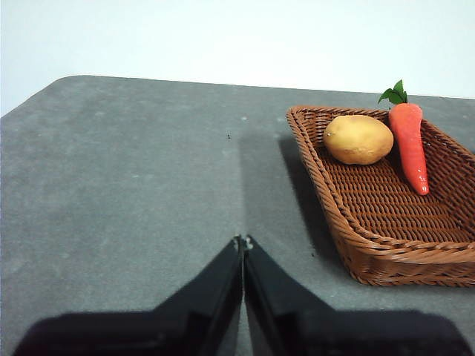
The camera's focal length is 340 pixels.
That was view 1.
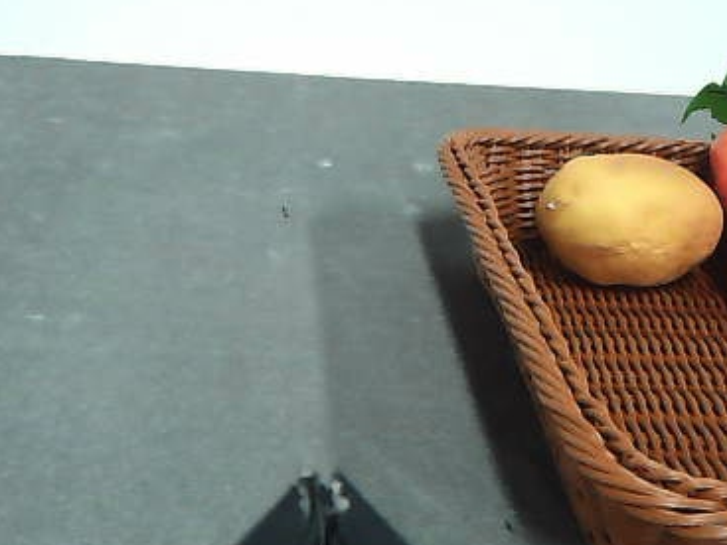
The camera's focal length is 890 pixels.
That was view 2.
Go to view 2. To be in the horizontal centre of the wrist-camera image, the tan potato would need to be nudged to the left.
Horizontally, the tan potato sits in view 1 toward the right.
